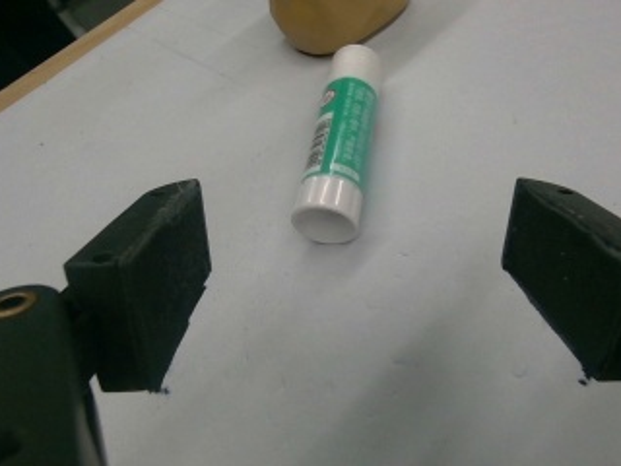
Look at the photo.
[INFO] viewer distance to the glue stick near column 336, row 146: 163 millimetres
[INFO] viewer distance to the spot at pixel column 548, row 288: 88 millimetres
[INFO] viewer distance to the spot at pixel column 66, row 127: 288 millimetres
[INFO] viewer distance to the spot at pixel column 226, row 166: 215 millimetres
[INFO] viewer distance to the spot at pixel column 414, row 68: 213 millimetres
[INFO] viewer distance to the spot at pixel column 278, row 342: 151 millimetres
